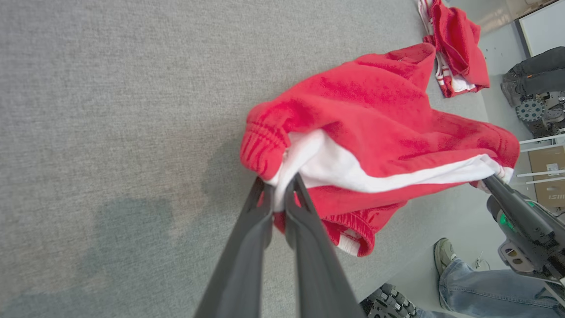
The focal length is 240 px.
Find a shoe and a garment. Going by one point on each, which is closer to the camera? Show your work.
Shoe: at (509, 86), depth ~ 191.1 cm
Garment: at (452, 31), depth ~ 38.8 cm
Comparison: 38.8 < 191.1
Closer to the camera: garment
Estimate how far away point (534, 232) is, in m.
0.212
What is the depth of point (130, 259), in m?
0.145
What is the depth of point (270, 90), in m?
0.211
